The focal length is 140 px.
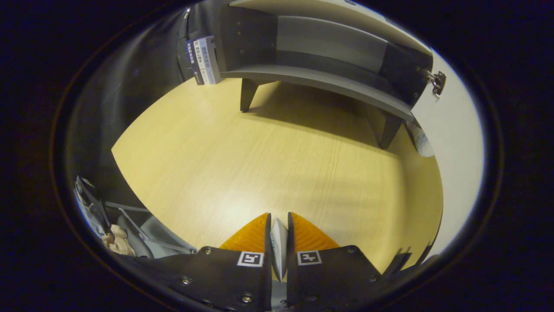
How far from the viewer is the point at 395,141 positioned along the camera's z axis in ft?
0.892

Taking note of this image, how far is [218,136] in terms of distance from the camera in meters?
0.274

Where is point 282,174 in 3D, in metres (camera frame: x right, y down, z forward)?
(0.004, 0.024, 0.226)

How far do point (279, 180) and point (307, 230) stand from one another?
0.401ft

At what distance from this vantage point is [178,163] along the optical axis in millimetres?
237

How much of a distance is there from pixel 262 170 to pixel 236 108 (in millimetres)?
216

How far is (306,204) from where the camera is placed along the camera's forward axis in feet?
0.650

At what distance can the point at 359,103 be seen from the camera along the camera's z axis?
348 mm

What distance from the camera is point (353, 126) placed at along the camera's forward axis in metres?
0.291

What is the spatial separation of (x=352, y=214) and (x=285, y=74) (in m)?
0.268

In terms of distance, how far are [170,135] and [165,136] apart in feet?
0.064

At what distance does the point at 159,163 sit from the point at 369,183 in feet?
1.428

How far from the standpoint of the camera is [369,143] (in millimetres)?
263

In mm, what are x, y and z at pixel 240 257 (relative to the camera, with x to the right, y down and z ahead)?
(-23, 64, 62)

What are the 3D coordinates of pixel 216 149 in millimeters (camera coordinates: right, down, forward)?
(-122, -26, 255)

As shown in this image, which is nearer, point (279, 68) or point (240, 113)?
point (279, 68)

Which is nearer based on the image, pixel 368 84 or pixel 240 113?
pixel 368 84

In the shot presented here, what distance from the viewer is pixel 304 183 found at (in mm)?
216

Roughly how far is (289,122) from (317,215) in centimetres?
21.5

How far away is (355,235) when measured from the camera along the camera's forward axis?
16.6 centimetres
